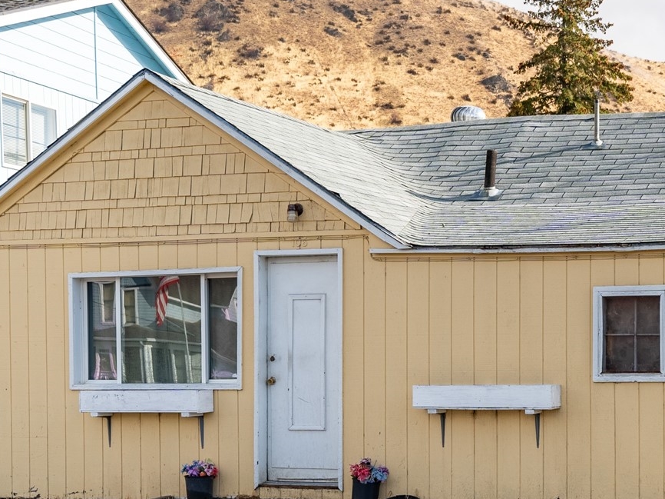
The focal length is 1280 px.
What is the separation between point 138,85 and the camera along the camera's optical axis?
13.2m

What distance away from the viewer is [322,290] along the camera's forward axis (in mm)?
12610

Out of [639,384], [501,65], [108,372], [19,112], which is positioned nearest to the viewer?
[639,384]

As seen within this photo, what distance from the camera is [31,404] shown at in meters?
13.6

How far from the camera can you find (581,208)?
43.1ft

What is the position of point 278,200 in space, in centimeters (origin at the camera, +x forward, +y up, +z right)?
(1276, 49, -54)

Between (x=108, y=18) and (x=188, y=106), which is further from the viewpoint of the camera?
(x=108, y=18)

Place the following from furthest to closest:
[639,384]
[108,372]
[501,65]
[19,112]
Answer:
[501,65]
[19,112]
[108,372]
[639,384]

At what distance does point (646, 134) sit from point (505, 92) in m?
59.8

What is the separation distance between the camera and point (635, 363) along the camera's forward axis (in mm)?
11372

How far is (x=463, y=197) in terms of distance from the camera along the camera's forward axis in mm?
14385

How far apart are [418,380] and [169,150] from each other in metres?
3.57

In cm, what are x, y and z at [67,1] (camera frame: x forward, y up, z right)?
(2034, 387, -413)

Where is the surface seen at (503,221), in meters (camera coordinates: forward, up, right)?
(12.78, 0.29, 1.72)

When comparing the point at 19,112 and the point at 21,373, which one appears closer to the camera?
the point at 21,373

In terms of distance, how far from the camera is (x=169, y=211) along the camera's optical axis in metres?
13.2

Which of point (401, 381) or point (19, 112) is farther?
point (19, 112)

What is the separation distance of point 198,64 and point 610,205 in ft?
219

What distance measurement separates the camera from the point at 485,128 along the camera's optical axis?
16452 millimetres

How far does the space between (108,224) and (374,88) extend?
62.1 m

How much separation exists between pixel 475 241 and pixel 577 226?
1.02 m

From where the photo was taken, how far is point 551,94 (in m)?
39.3

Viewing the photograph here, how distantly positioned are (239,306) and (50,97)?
28.9 feet
